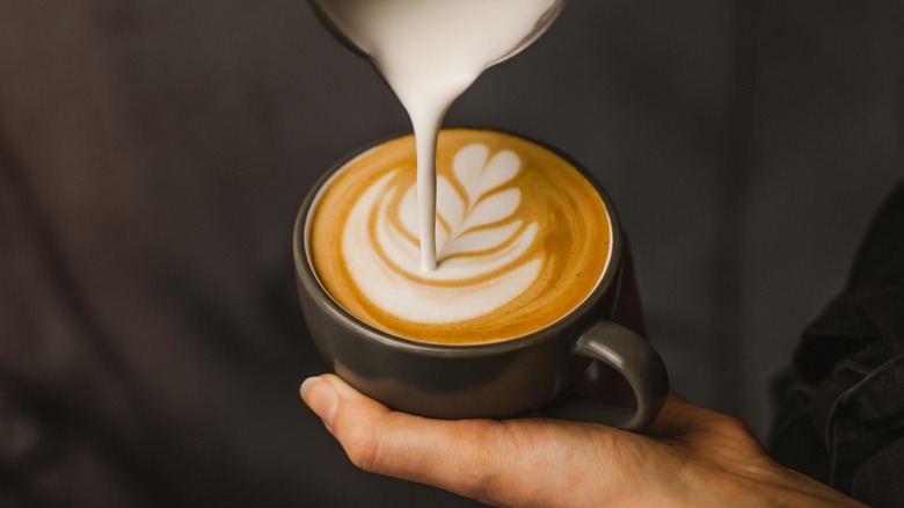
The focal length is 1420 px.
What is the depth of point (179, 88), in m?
0.620
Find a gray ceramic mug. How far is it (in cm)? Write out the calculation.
Position in the image: (488, 363)
Edge pixels: (307, 325), (665, 374)
Apparent size = sqrt((665 - 307)^2 + (374 - 325)^2) = 361 px
Real size ≈ 11.0 cm
Distance = focal length * real size / apparent size = 1420 * 11.0 / 361 = 43.3 cm
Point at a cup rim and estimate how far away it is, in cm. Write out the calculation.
Position in the image: (445, 348)
Edge pixels: (294, 262), (619, 269)
Apparent size = sqrt((619 - 294)^2 + (269 - 262)^2) = 325 px
Real size ≈ 9.9 cm
Distance = focal length * real size / apparent size = 1420 * 9.9 / 325 = 43.3 cm
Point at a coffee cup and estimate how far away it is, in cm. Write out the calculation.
Position in the image: (478, 285)
Edge pixels: (297, 219), (662, 362)
Apparent size = sqrt((662 - 297)^2 + (362 - 219)^2) = 392 px
Real size ≈ 12.5 cm
Distance = focal length * real size / apparent size = 1420 * 12.5 / 392 = 45.3 cm
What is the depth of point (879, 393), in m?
0.459
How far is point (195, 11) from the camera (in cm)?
61.0
